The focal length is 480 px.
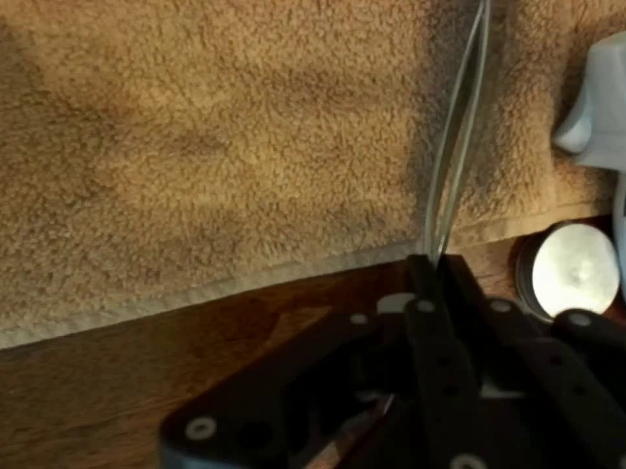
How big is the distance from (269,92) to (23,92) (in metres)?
0.076

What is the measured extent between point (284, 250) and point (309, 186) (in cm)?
2.5

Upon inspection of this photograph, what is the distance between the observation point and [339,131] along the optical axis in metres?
0.175

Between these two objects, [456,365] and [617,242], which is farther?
[617,242]

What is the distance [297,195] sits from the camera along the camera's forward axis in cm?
17.4

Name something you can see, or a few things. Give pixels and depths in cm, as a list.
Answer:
- spoon [456,137]: 18.1 cm
- towel [199,129]: 16.7 cm

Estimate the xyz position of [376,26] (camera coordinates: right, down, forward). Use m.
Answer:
(0.024, -0.077, 0.176)

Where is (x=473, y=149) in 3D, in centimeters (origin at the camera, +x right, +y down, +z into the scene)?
(6.2, -3.3, 18.0)

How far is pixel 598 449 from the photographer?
6.9cm

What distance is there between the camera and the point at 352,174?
177mm

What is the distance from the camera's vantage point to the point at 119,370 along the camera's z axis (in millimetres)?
169

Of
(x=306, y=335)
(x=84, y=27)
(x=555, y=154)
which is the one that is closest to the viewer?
(x=306, y=335)

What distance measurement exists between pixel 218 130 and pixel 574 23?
0.149 metres

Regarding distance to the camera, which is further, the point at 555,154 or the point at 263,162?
the point at 555,154

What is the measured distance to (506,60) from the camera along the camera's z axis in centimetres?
17.2

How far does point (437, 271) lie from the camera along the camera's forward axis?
160 millimetres

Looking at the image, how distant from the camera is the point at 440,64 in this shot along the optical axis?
18.0cm

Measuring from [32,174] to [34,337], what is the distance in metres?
0.052
